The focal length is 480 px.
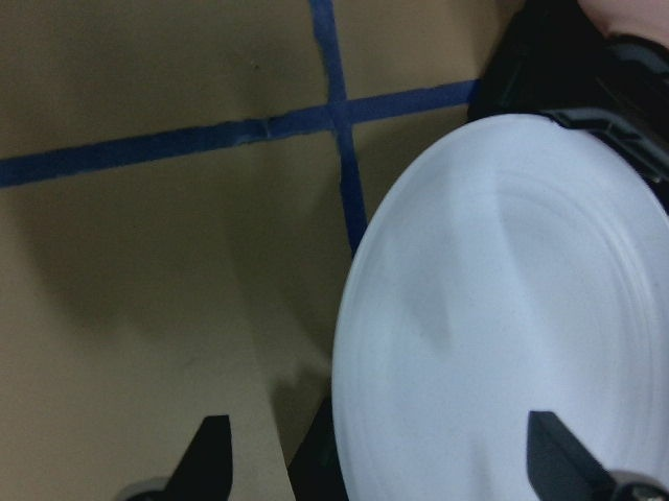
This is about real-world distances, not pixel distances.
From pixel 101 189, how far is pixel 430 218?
0.131 meters

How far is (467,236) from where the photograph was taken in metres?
0.215

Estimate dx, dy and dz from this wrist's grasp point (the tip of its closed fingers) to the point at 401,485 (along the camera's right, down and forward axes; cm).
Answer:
(1.5, 4.2, 4.5)

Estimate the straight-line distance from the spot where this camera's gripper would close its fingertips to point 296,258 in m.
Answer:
0.079

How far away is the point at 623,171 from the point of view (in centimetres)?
21.6

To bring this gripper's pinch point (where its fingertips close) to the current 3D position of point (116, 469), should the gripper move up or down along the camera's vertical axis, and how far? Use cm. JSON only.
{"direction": "down", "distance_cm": 3.4}

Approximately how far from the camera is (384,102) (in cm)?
21.1

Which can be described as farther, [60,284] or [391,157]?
[391,157]

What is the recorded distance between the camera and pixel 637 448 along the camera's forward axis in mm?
236

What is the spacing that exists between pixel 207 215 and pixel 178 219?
0.038ft

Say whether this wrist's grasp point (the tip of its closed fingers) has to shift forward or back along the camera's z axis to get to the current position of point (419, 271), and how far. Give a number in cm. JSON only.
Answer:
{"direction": "forward", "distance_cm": 4.8}

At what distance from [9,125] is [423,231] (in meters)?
0.161

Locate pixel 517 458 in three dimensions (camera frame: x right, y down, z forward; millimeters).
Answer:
(87, 100, 234)

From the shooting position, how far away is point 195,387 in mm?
207

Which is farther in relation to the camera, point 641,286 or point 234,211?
point 641,286

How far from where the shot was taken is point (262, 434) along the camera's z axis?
21.8 centimetres

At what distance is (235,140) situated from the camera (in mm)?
195

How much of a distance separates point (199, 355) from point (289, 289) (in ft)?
0.153

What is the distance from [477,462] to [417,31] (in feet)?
0.643

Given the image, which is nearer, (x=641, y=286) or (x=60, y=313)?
(x=60, y=313)

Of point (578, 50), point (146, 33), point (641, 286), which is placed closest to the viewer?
point (146, 33)

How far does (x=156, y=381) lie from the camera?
20.2 centimetres

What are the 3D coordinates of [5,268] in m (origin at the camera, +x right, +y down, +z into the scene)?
(-0.123, 0.006, 0.179)

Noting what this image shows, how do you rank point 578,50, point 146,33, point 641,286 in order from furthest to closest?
point 641,286 > point 578,50 > point 146,33

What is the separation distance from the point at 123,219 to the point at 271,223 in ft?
0.188

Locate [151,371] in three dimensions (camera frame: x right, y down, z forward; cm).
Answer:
(-7.7, 4.9, 20.1)

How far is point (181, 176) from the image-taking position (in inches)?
7.56
